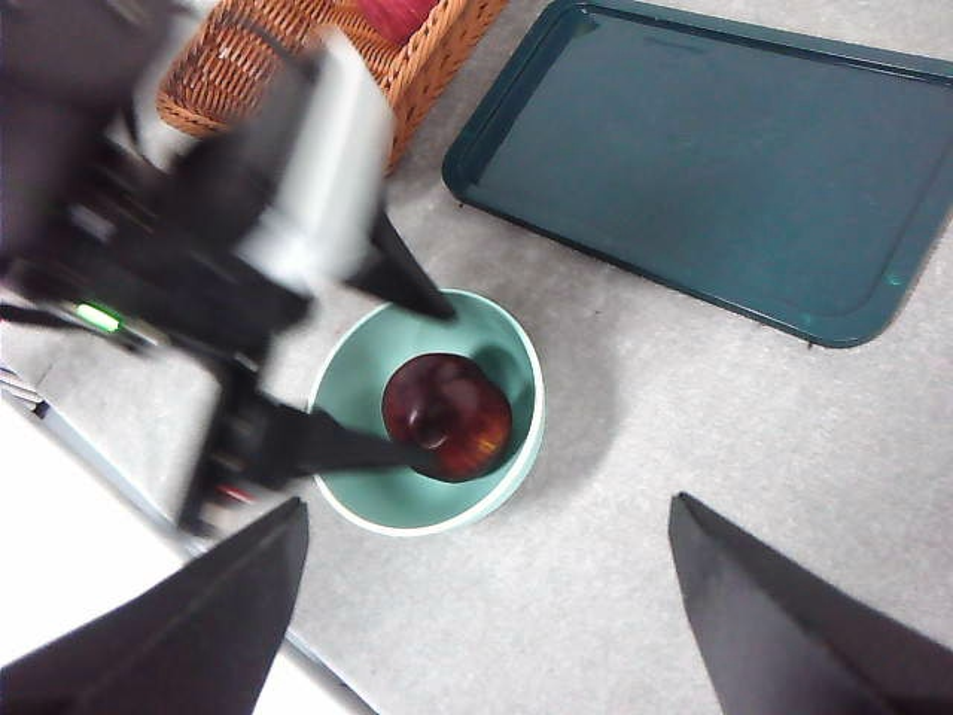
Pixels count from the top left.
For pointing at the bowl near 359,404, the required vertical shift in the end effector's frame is down.
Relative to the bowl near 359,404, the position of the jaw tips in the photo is lower.
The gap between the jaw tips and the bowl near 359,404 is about 24.3 cm.
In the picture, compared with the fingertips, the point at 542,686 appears lower.
